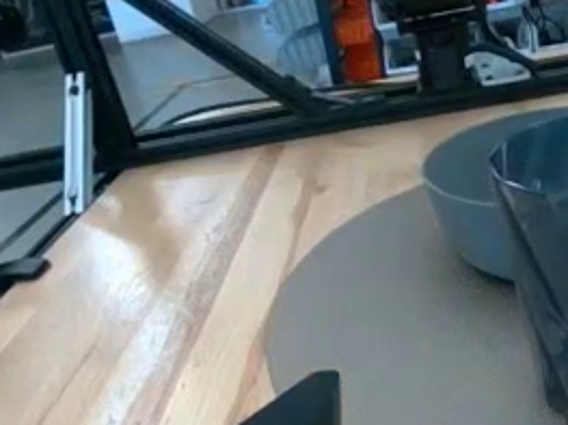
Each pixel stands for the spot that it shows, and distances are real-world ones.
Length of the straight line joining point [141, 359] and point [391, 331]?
It comes to 0.152 metres.
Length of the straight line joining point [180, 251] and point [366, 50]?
It comes to 2.551 metres.
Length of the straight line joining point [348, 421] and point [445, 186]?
It comes to 0.181 metres.
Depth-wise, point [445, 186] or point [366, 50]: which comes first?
Point [445, 186] is closer.
